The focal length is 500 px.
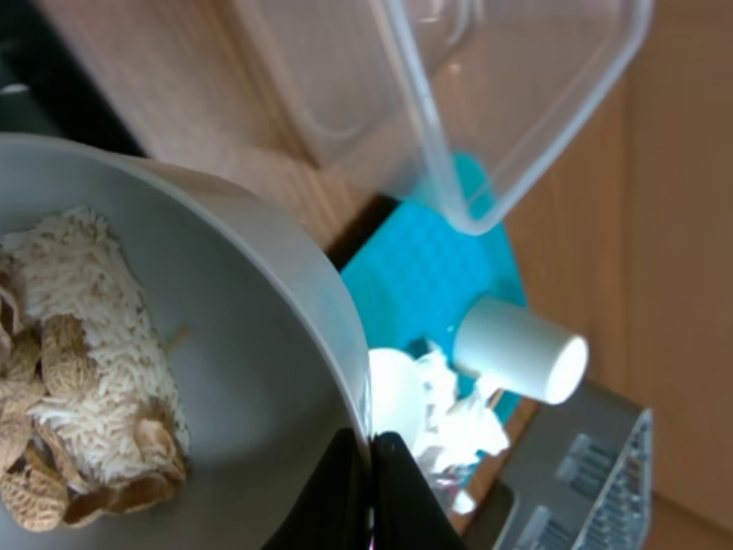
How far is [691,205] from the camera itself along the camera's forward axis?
0.568 meters

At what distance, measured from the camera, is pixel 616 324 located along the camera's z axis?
0.730 m

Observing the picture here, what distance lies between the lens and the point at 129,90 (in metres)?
0.188

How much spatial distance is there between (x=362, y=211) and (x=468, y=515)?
1.355 ft

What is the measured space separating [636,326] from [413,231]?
608 mm

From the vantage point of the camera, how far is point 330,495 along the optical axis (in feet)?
0.217

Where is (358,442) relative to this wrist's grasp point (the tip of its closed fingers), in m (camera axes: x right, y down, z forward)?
(-0.001, -0.007, -0.014)

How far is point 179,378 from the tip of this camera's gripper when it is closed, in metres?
0.053

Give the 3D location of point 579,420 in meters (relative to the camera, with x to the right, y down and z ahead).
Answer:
(0.249, 0.171, 0.576)

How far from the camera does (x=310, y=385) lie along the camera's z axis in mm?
113

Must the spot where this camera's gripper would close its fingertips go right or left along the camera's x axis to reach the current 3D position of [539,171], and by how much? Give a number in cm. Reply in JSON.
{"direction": "right", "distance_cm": 8.0}

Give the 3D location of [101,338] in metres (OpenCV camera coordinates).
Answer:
(-0.061, 0.015, 0.114)

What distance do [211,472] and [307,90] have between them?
183 millimetres

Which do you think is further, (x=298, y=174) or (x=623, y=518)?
(x=623, y=518)

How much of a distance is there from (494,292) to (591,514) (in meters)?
0.279

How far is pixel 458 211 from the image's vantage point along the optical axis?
194mm

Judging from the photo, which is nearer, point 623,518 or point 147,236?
point 147,236

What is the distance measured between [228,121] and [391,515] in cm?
19.7

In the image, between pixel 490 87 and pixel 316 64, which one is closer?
pixel 316 64

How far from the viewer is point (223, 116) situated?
0.217m

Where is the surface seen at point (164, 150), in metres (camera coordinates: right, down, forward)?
(-0.083, -0.051, 0.203)

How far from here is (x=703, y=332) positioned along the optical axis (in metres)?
0.691

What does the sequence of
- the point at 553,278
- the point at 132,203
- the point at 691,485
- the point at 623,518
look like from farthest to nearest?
the point at 691,485, the point at 623,518, the point at 553,278, the point at 132,203

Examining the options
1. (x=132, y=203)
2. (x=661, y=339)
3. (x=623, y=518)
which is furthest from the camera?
(x=623, y=518)

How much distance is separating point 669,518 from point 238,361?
1307mm

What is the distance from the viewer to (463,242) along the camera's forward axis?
1.232 feet

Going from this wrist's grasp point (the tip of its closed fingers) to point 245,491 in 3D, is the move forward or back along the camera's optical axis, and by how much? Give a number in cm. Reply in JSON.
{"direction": "forward", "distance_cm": 2.7}
